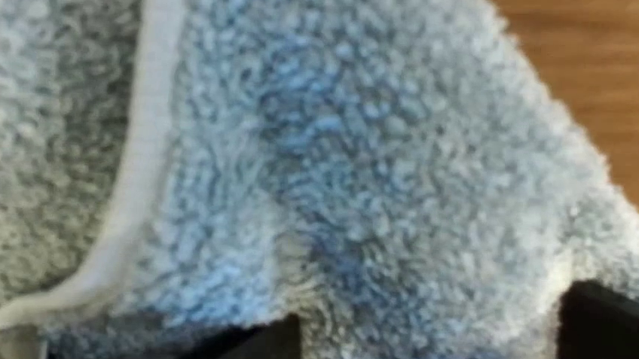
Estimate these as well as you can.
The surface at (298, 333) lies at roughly 12.6 centimetres from the camera.
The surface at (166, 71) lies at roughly 9.1 centimetres from the camera.
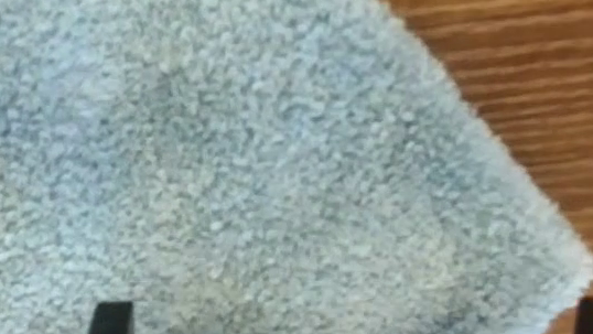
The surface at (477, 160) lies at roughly 19.5 centimetres from the camera.
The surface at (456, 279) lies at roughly 20.1 centimetres from the camera.
